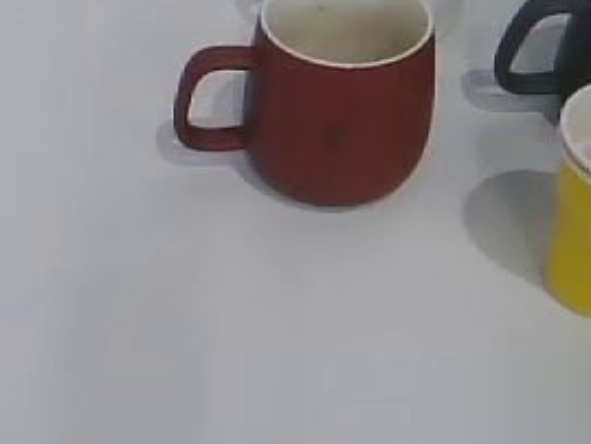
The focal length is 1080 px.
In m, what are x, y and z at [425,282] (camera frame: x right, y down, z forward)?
(0.057, 0.027, 0.488)

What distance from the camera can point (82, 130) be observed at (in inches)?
21.67

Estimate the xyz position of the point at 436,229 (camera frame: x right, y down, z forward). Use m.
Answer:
(0.065, 0.004, 0.514)

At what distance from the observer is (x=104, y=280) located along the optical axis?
0.47m

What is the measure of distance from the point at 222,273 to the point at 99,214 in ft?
0.23

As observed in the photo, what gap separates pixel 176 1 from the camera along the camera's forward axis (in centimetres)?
64.5

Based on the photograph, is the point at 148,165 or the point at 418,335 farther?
the point at 148,165

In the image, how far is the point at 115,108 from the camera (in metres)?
0.57

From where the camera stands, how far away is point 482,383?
44.7 cm

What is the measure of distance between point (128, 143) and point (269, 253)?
0.341 ft

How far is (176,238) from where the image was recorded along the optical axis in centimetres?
49.6

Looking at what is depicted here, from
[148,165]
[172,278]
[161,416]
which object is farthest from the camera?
[148,165]

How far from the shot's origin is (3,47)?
59.9cm

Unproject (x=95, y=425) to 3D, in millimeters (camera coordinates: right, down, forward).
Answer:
(-78, 80, 415)

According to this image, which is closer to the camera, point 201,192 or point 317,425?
point 317,425

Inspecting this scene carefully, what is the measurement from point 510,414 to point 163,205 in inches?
7.32

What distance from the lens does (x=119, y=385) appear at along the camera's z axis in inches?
16.94

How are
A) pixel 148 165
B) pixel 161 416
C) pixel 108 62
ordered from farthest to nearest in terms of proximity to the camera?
pixel 108 62 → pixel 148 165 → pixel 161 416

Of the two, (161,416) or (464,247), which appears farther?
(464,247)

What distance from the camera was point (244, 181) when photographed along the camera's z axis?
0.53 m

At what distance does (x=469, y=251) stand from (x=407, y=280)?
0.04m

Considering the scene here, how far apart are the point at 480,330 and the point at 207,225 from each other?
0.433ft

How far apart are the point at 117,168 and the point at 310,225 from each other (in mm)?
101
